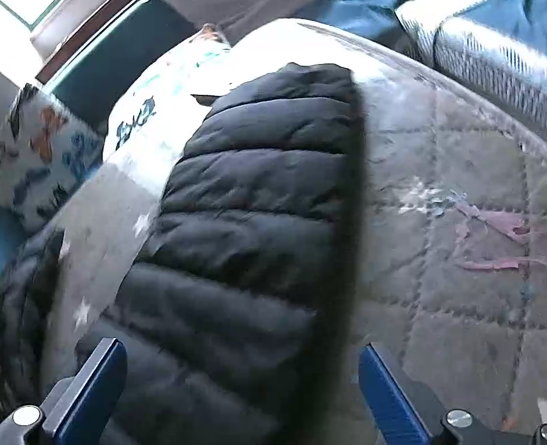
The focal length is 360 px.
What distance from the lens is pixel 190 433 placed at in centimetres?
12.6

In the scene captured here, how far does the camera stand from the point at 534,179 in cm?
14.5

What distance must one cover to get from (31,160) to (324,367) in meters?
1.654

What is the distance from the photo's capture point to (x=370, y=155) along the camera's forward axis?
209 mm

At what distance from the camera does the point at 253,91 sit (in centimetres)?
25.7

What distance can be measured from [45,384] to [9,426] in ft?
0.852

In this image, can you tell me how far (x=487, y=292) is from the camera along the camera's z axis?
0.133 meters

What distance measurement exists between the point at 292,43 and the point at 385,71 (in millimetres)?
137

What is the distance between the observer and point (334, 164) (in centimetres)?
19.1

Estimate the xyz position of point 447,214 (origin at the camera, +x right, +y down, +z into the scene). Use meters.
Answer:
(0.088, -0.005, 0.164)

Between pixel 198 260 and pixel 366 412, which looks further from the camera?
pixel 198 260

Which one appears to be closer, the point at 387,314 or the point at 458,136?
the point at 387,314

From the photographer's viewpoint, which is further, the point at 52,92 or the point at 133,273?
the point at 52,92

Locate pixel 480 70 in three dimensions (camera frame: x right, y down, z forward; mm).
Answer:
(421, -307, 579)

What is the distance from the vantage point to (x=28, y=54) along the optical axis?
1.478 metres

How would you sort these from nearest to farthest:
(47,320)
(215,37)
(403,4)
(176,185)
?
(176,185)
(47,320)
(403,4)
(215,37)

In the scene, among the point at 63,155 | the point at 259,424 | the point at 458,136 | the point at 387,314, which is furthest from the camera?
the point at 63,155

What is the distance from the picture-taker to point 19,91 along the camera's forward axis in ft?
3.901

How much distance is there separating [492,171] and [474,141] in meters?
0.025

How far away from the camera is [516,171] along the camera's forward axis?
0.505ft

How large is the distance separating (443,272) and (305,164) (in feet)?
0.302

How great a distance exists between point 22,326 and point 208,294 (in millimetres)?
238

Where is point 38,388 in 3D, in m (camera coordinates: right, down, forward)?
(-0.208, 0.148, 0.241)
